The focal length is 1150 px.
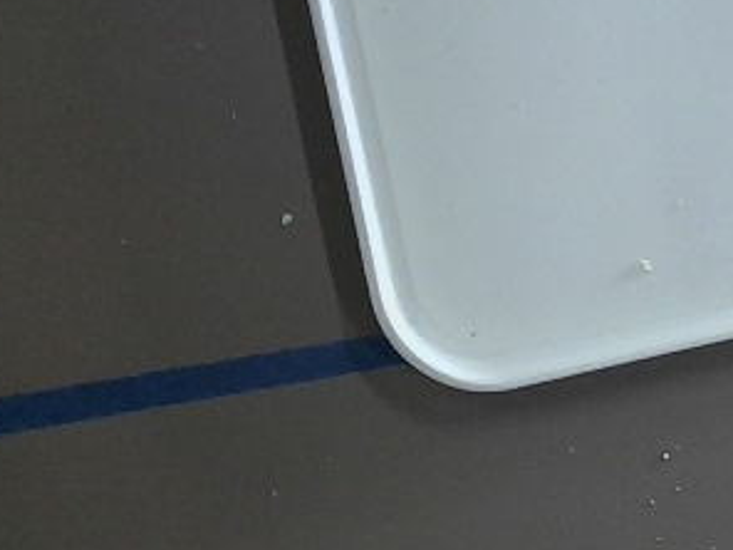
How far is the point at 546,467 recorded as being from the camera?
342mm

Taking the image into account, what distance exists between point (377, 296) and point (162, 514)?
0.084 metres

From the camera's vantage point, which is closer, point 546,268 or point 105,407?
point 105,407

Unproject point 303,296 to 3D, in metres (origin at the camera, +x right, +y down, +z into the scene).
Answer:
(-0.018, 0.006, 0.336)

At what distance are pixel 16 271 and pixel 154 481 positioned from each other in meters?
0.067

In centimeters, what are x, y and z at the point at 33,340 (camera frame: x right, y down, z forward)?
(-8.8, 1.8, 32.0)

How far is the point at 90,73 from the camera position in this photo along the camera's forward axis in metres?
0.335

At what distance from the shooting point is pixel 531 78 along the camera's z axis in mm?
361

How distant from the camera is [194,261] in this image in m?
0.331

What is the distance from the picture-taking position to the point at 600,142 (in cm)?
36.2

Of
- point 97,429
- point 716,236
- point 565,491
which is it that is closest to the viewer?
point 97,429

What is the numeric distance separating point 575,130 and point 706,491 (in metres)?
0.122

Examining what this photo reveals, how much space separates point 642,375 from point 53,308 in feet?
0.569

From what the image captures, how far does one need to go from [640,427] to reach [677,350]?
0.091ft

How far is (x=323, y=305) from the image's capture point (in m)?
0.336

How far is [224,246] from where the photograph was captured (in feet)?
1.095

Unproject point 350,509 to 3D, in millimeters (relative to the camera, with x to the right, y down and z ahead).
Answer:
(-5, 67, 329)

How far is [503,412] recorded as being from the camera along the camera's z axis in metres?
0.342

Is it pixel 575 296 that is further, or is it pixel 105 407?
pixel 575 296

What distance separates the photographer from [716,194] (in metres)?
0.367

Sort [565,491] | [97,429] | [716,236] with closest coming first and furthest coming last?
[97,429] → [565,491] → [716,236]

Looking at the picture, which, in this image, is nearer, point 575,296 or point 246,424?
point 246,424
